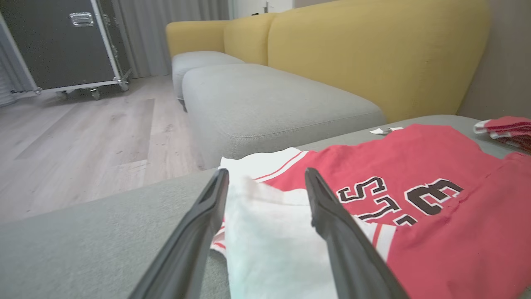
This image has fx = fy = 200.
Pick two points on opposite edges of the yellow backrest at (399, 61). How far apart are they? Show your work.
Actual size ≈ 109.0 cm
Edges: (268, 61), (478, 61)
Size in pixels = 478 - 268 = 210 px
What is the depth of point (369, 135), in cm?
39.6
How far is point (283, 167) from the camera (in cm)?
28.0
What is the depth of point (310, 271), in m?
0.143
